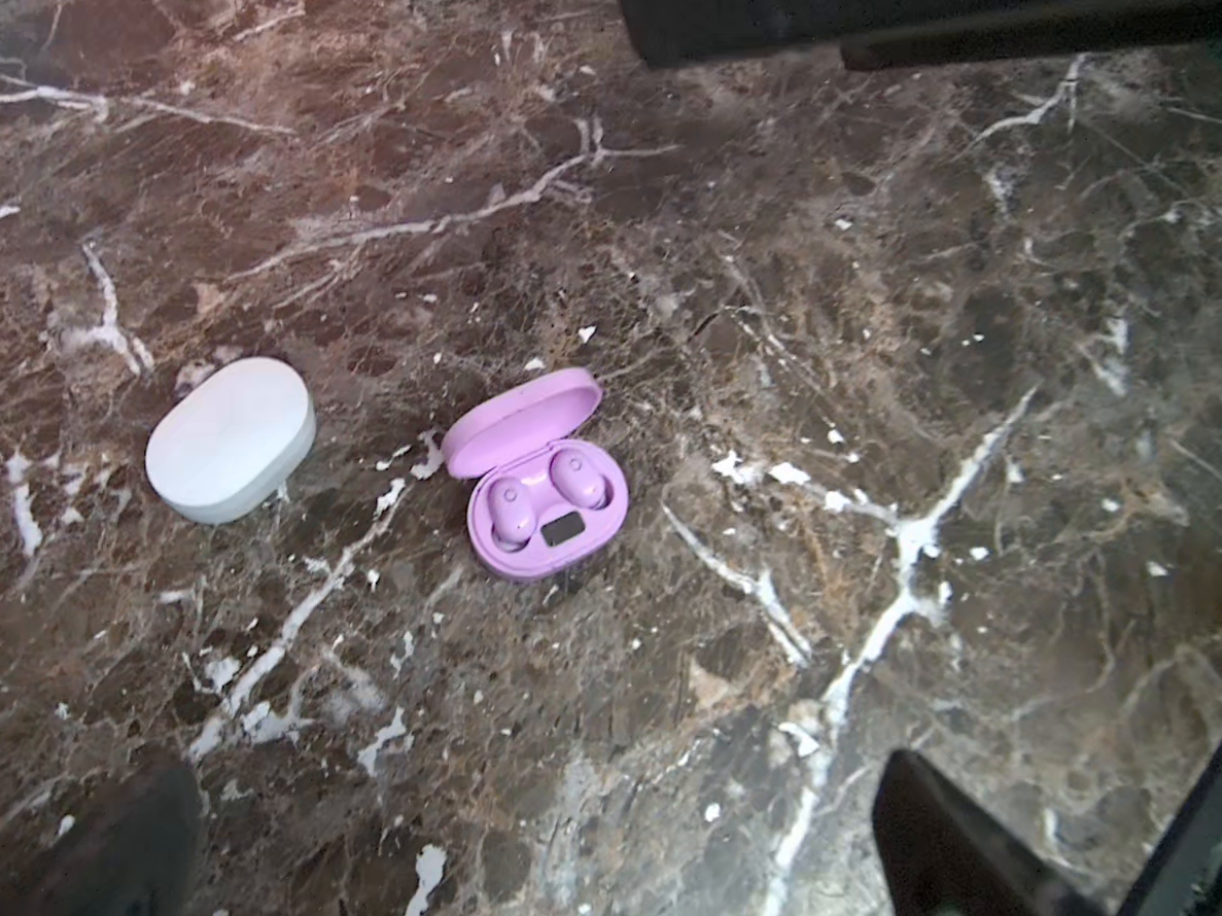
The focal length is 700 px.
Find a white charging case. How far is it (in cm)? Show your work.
Pixel: (235, 437)
Edge pixels: (188, 394), (279, 485)
Size in pixels = √((279 − 188)² + (485 − 394)²) = 129 px
Physical size ≈ 4.4 cm
Depth = focal length × physical size / size in pixels = 700 × 4.4 / 129 = 23.9 cm
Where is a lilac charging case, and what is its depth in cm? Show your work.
Pixel: (510, 433)
Edge pixels: (510, 389), (570, 564)
Size in pixels = √((570 − 510)² + (564 − 389)²) = 185 px
Physical size ≈ 6.2 cm
Depth = focal length × physical size / size in pixels = 700 × 6.2 / 185 = 23.5 cm
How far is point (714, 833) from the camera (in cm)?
22.1
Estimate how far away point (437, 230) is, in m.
0.33
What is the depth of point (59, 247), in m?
0.30
